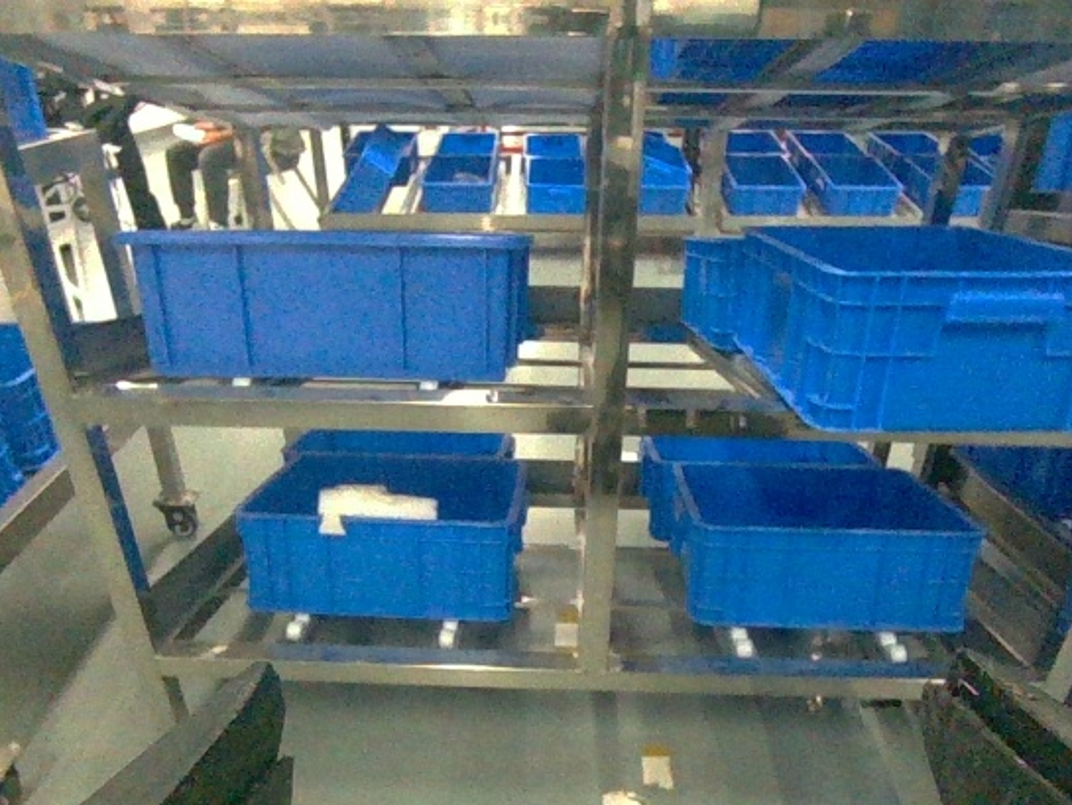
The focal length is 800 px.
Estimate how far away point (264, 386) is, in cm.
98.7
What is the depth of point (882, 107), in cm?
118.8
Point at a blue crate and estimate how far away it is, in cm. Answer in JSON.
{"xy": [445, 569], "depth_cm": 119.3}
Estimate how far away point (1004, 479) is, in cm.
158.0
